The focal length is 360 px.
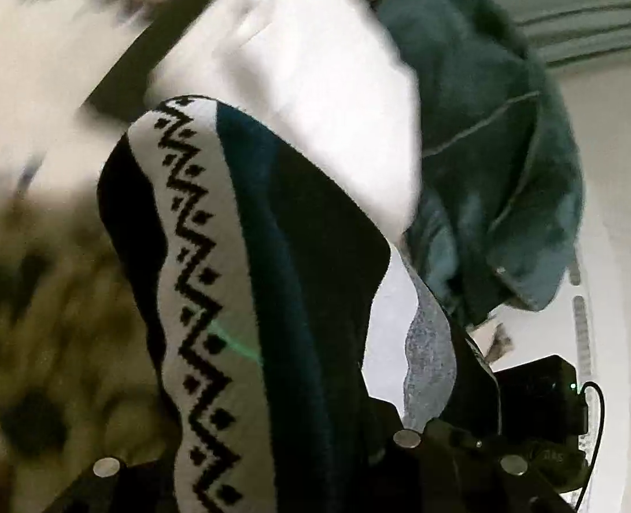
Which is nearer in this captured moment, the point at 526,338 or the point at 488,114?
the point at 488,114

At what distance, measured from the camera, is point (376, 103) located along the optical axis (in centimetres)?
28.3

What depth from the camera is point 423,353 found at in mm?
158

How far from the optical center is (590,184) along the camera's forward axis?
0.896 m

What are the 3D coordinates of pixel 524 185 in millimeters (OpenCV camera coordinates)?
(416, -146, 611)

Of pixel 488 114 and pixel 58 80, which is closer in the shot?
pixel 58 80

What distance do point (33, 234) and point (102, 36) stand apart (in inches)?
5.70

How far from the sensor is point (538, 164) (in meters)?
0.604

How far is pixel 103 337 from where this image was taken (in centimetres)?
15.6

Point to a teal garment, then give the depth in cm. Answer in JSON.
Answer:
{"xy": [489, 139], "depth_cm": 52.3}

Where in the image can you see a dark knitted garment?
[281, 255]

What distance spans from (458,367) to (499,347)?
553 mm

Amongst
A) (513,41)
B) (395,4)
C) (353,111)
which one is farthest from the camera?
(513,41)

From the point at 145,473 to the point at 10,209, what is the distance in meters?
0.145

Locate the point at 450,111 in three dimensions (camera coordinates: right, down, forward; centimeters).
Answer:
(20.2, -21.9, 47.5)

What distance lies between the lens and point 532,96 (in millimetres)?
577

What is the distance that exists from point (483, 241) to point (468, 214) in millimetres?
72

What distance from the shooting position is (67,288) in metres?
0.146

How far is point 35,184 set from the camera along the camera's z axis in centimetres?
13.8
